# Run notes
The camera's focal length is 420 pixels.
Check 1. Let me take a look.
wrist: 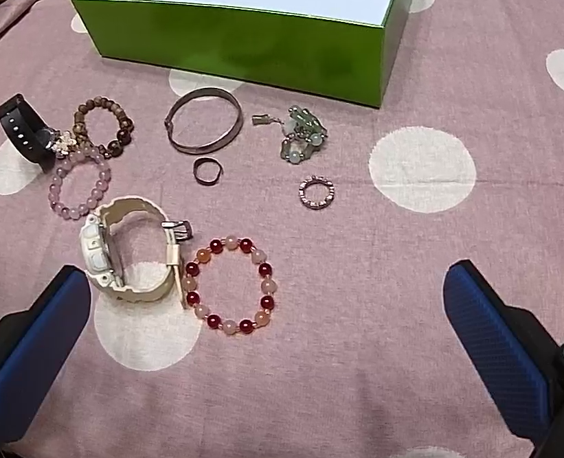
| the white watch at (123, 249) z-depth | 10.5 inches |
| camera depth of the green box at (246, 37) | 10.7 inches |
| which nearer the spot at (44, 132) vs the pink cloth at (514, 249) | The pink cloth at (514, 249) |
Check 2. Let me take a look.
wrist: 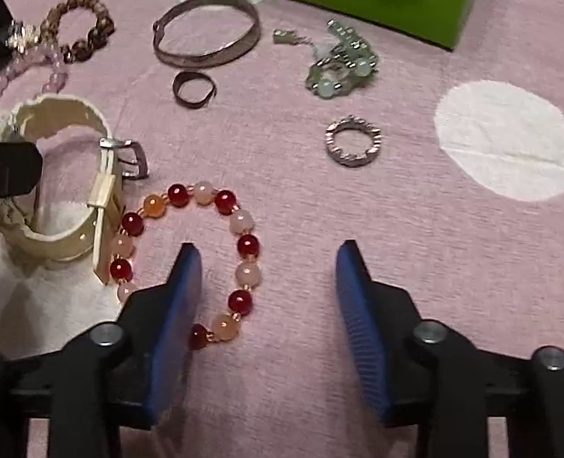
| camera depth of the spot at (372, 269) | 5.5 inches |
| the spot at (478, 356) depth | 2.9 inches |
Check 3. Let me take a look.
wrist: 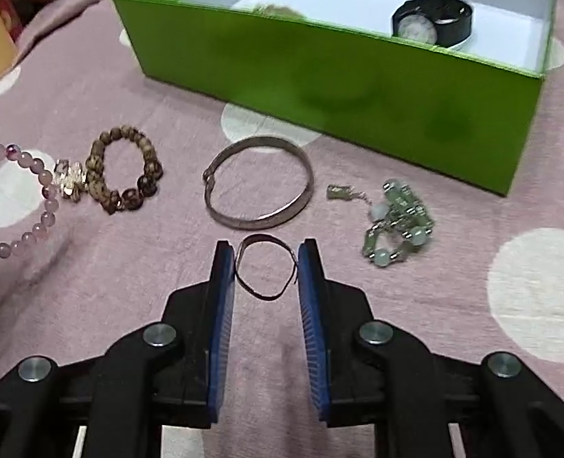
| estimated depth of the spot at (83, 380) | 3.0 inches |
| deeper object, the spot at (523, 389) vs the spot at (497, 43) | The spot at (497, 43) |
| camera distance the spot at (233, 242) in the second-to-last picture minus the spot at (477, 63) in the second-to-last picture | -1.4 inches |
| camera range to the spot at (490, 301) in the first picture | 3.6 inches |
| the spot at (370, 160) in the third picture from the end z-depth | 10.8 inches |
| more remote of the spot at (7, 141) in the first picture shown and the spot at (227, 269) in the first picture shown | The spot at (7, 141) in the first picture shown |
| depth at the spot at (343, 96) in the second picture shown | 7.0 inches |
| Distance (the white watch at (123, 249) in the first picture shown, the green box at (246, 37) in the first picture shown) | 6.6 inches |
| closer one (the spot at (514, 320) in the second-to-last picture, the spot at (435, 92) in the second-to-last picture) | The spot at (514, 320) in the second-to-last picture |
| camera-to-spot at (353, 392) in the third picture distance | 2.9 inches |
